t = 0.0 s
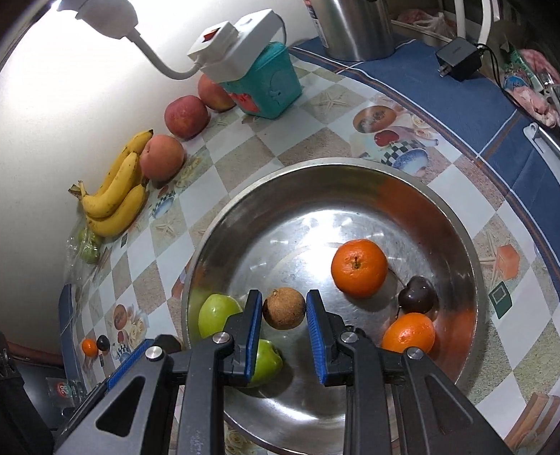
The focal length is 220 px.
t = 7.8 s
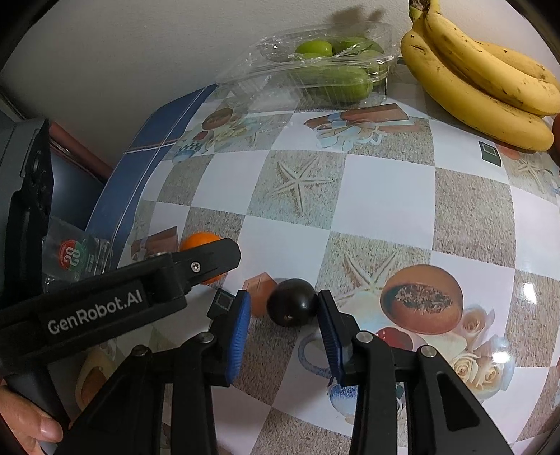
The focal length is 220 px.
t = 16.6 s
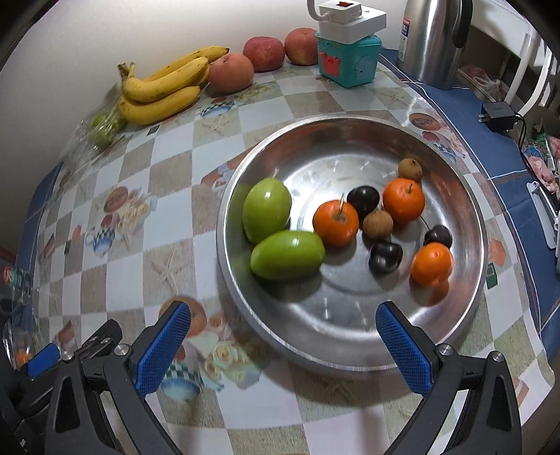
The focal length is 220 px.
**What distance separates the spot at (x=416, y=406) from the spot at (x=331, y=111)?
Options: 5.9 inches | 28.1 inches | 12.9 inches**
12.9 inches

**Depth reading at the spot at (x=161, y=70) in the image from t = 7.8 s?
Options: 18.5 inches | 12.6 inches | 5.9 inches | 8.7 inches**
12.6 inches

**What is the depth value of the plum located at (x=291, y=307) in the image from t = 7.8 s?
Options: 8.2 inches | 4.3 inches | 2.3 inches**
4.3 inches

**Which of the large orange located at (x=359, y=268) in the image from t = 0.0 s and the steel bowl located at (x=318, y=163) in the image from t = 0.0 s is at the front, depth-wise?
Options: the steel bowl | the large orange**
the large orange

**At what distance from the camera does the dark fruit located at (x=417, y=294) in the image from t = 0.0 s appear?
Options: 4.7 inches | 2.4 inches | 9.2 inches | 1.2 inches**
4.7 inches

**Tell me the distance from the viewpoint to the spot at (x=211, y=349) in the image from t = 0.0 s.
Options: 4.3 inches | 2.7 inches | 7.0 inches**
2.7 inches

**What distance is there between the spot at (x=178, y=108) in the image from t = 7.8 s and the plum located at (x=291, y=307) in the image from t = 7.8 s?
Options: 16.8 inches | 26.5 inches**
16.8 inches

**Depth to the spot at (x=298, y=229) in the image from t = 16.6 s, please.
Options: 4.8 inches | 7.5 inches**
7.5 inches

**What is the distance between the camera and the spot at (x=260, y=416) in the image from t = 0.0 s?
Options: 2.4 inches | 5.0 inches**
5.0 inches

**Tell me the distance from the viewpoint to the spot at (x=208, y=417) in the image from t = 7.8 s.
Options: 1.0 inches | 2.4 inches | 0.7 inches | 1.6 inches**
1.6 inches

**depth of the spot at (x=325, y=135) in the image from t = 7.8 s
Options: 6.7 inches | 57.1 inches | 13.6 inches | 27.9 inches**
6.7 inches

